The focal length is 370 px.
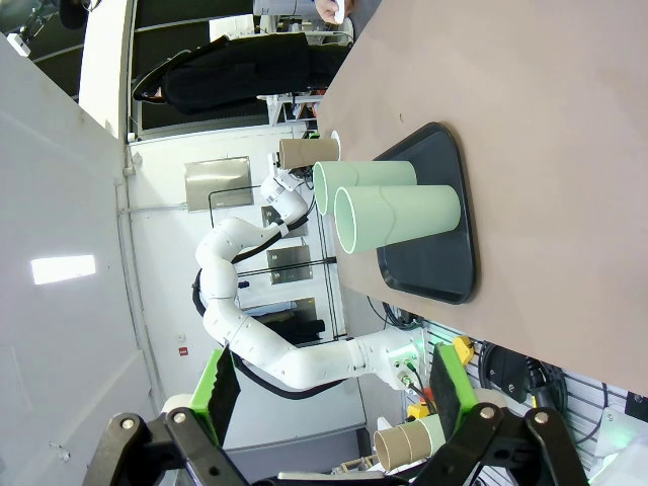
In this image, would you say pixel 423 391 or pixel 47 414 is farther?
pixel 47 414

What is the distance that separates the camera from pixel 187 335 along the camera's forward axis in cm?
403.9

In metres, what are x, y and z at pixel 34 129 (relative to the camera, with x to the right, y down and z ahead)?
(-2.062, -0.866, 1.913)

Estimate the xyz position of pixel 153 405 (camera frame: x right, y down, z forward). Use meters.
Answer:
(-2.055, 1.824, 3.779)

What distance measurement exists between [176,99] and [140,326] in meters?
2.679

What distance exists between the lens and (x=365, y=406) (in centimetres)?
460.2

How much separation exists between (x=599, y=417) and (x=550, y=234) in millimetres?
317

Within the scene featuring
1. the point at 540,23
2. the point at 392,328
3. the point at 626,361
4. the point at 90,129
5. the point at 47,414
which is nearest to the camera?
the point at 626,361

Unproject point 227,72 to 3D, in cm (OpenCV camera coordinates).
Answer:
(-63.8, -115.0, 211.9)

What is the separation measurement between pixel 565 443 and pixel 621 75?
290 millimetres

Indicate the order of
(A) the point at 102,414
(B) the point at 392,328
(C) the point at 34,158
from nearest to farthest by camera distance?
(B) the point at 392,328 → (C) the point at 34,158 → (A) the point at 102,414

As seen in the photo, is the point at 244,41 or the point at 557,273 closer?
the point at 557,273

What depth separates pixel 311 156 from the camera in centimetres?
98.8

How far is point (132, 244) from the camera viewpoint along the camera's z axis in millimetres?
3921

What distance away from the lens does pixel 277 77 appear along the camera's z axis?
2.204m

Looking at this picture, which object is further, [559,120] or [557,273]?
[557,273]

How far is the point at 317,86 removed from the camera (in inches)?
95.40

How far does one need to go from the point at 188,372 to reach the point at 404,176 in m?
4.178

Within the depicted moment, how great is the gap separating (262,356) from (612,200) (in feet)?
2.747

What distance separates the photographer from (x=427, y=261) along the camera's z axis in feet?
1.961

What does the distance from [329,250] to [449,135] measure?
375.1 centimetres

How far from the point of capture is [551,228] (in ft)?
1.066

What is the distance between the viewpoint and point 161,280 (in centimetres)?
399.5
